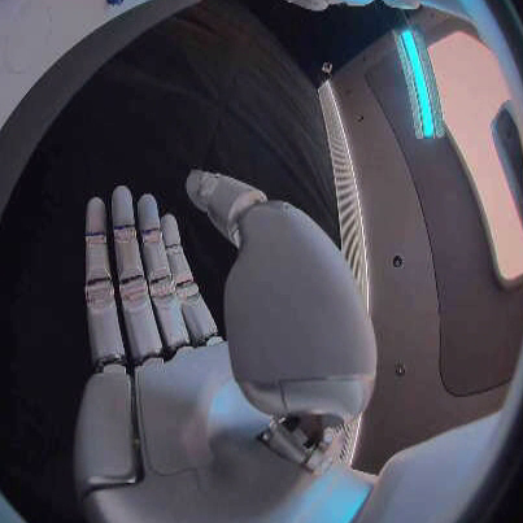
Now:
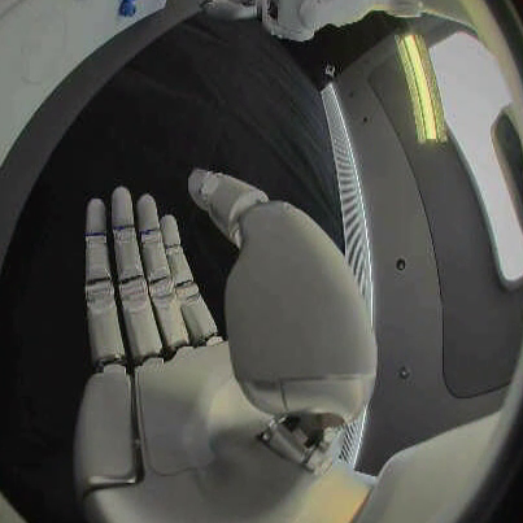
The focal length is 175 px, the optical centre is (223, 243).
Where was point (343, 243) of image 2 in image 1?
[339, 241]
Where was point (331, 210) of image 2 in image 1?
[327, 208]
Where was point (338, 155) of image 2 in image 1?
[334, 151]
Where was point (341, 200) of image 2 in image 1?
[338, 198]
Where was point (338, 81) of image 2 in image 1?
[335, 78]
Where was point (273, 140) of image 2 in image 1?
[269, 137]
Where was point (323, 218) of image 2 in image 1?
[322, 218]
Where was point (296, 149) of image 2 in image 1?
[292, 146]
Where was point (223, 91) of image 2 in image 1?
[219, 86]
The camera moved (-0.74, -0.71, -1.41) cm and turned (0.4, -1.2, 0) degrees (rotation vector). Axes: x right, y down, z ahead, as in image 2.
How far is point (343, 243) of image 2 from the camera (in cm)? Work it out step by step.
Same point in image 1: (339, 241)
Lens distortion: too large to triangulate
Estimated depth: about 122.9 cm
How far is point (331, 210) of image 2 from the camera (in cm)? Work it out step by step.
Same point in image 1: (327, 208)
Lens distortion: too large to triangulate
Estimated depth: about 125.3 cm
